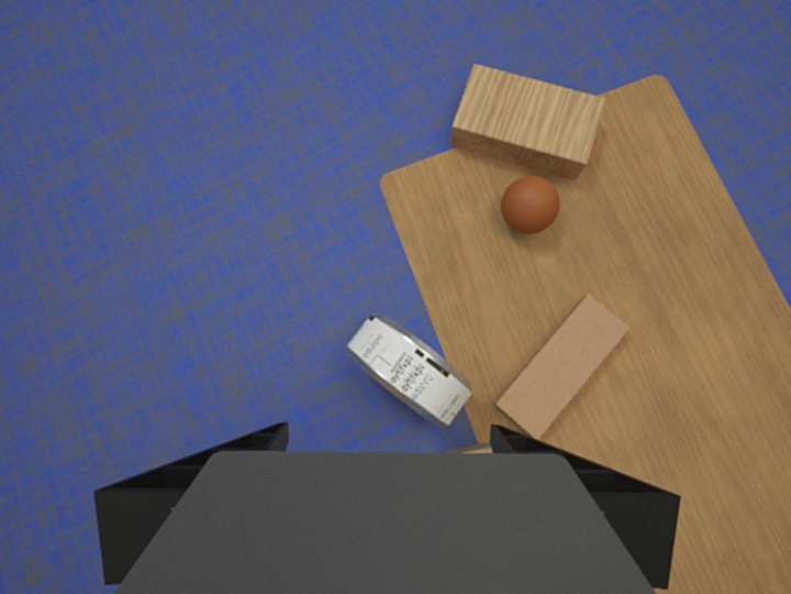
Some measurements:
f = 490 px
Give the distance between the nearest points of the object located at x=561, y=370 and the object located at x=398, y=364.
2.6 cm.

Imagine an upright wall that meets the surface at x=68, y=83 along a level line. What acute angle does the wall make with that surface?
90 degrees.

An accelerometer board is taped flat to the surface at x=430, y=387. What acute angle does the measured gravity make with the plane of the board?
64 degrees.

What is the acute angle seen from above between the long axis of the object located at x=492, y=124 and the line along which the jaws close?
18 degrees.

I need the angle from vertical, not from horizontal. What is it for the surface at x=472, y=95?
90 degrees.

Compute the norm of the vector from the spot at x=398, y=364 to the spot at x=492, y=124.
20.2 cm.

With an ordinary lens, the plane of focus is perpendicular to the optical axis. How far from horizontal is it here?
11 degrees.

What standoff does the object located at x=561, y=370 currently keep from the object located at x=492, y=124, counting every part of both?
9.4 cm.

